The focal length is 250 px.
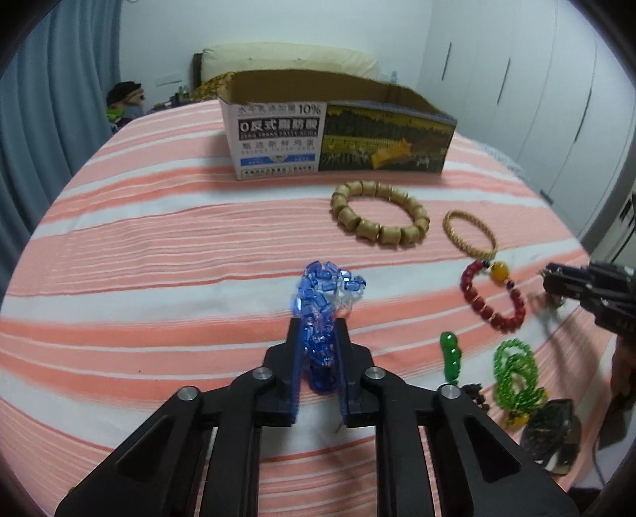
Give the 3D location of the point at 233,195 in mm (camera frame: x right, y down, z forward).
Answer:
(-76, -62, 211)

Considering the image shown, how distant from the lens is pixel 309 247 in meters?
0.177

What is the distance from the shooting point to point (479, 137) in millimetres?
1632

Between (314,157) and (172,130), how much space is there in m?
0.307

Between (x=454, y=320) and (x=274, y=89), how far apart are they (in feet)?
1.289

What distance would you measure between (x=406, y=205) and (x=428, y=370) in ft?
0.510

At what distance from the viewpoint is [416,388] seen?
0.072 meters

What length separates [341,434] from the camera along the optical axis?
0.097m

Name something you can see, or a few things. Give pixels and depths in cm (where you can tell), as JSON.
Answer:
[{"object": "open cardboard box", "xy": [338, 135], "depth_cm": 22.2}, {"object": "wooden bead bracelet", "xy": [380, 215]}, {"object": "dark watch", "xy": [553, 430]}, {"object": "gold bangle", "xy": [469, 235]}, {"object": "blue crystal bead bracelet", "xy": [324, 294]}, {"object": "green pendant", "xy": [449, 350], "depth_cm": 12.8}]

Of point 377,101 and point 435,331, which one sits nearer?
point 435,331

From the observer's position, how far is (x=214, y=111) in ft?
1.368

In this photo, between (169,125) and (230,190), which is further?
(169,125)

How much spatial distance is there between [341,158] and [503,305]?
0.215 m

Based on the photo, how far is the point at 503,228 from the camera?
0.235 metres

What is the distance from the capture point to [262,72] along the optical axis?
0.944 ft

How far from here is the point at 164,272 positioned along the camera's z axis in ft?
0.482

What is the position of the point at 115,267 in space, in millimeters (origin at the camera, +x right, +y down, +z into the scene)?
(-155, 3, 142)

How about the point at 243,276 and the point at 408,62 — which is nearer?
the point at 243,276
